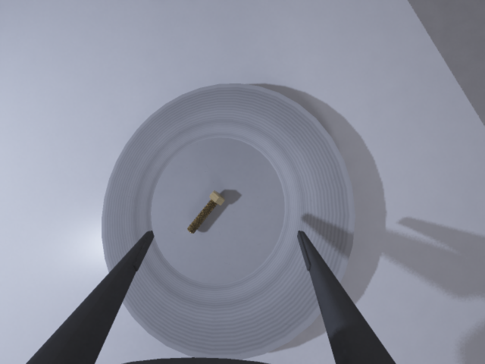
So how far away from us is the point at (352, 57) in this picture?

~17.6cm

So how far away from us is the bolt seen at (206, 211) in this picture?

~17.5cm

So how far away from us is the plate seen at (244, 238) in this picture?

~17.0cm

So how far away from us is the point at (283, 45) in this picture?

~19.8cm

